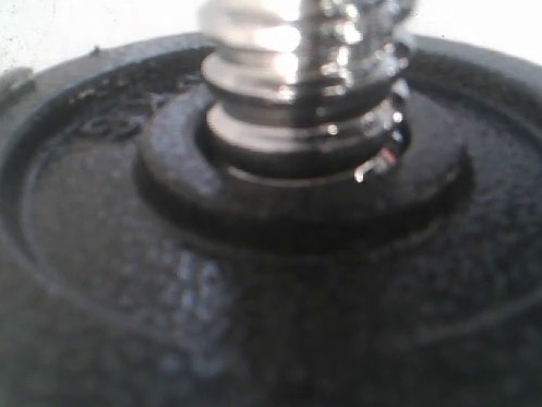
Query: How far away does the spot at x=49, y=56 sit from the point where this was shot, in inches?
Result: The range from the camera to the spot at x=49, y=56 is 7.5 in.
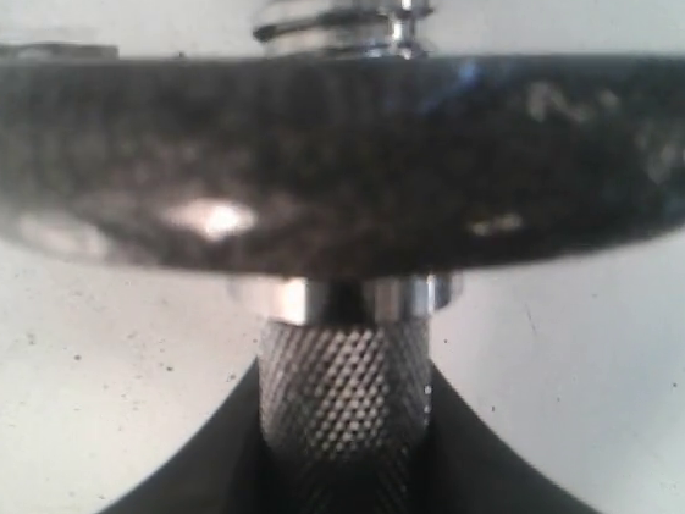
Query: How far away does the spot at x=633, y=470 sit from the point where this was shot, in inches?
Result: The range from the camera to the spot at x=633, y=470 is 7.4 in.
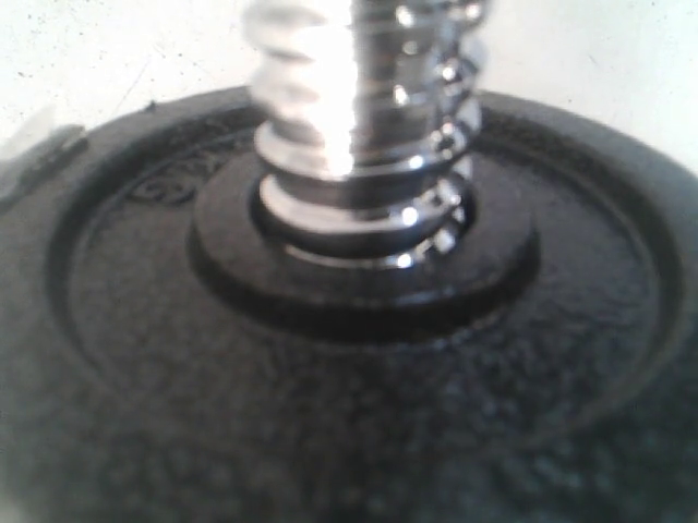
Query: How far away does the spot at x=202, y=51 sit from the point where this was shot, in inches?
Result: The range from the camera to the spot at x=202, y=51 is 6.9 in.
